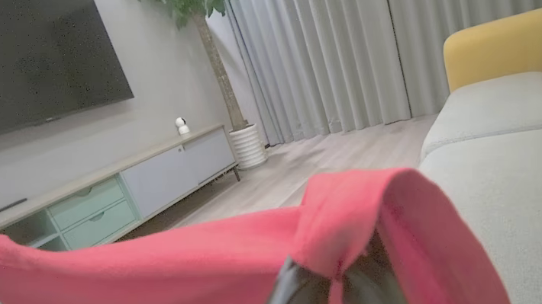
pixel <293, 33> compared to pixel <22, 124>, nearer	Pixel <22, 124>
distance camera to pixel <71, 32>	2.6m
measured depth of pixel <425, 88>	3.3m
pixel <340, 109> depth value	3.8m
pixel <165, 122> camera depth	3.2m
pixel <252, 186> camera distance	3.0m
